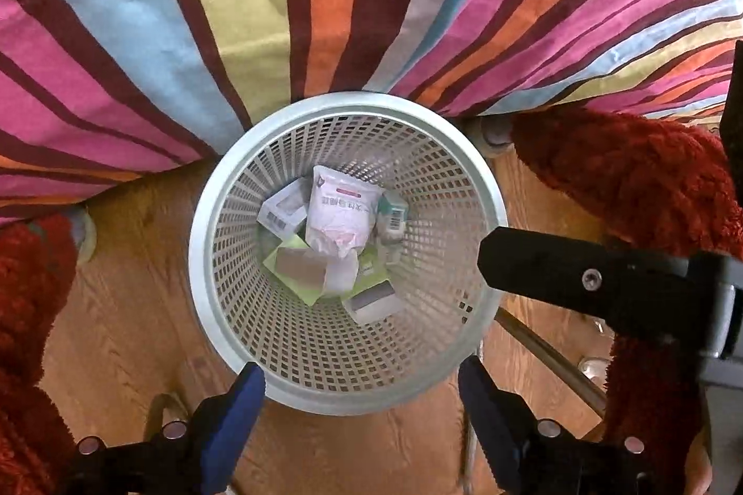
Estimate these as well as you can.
Compared to 4 inches, is the white packet at (341, 206) wider? Format: JSON
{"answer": false}

Give me the range from the camera to the small white box at (283, 214). (in inches) Format: JSON
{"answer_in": 13.4}

Report the depth value at the white packet at (341, 206). (in inches) Format: JSON
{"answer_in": 13.3}

